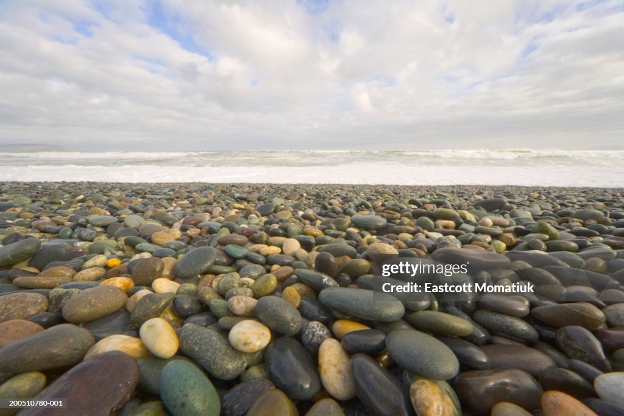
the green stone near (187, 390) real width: 4.4 centimeters.
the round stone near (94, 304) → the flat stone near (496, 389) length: 40.9 centimeters.
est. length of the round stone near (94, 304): 7.2 centimeters.
